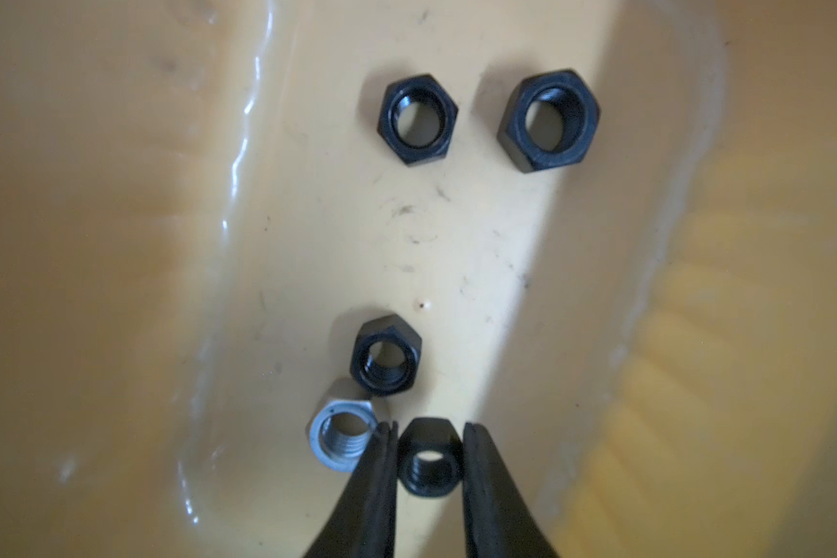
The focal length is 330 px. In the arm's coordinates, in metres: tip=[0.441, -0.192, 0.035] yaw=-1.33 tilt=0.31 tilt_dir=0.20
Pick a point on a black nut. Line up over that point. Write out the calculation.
Black nut: at (430, 463)
Where the gripper would land: (432, 442)
Gap right in the picture ≈ -0.001 m
Gap up in the picture ≈ -0.004 m
Picture right, in the arm's axes = (cos(yaw), sin(yaw)) = (cos(-1.33), sin(-1.33)) = (0.238, -0.971)
Picture up, in the arm's axes = (-sin(yaw), cos(yaw)) = (0.971, 0.238)
Move = gap right × picture right + gap up × picture up = -0.001 × (0.238, -0.971) + (-0.004) × (0.971, 0.238) = (-0.004, 0.000) m
Goal = tip + move = (0.441, -0.192) + (-0.004, 0.000) = (0.437, -0.192) m
Distance to move = √((-0.004)² + 0.000²) = 0.004 m
Lined up before the move (within 0.02 m)? 0.004 < 0.02, so yes
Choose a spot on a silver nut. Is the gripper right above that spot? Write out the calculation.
Silver nut: at (343, 439)
Where the gripper would land: (432, 442)
Gap right in the picture ≈ -0.030 m
Gap up in the picture ≈ -0.009 m
Picture right, in the arm's axes = (cos(yaw), sin(yaw)) = (cos(-1.33), sin(-1.33)) = (0.238, -0.971)
Picture up, in the arm's axes = (-sin(yaw), cos(yaw)) = (0.971, 0.238)
Move = gap right × picture right + gap up × picture up = -0.030 × (0.238, -0.971) + (-0.009) × (0.971, 0.238) = (-0.016, 0.027) m
Goal = tip + move = (0.441, -0.192) + (-0.016, 0.027) = (0.425, -0.165) m
Distance to move = √((-0.016)² + 0.027²) = 0.031 m
Lined up (within 0.02 m)? 0.031 ≥ 0.02, so no
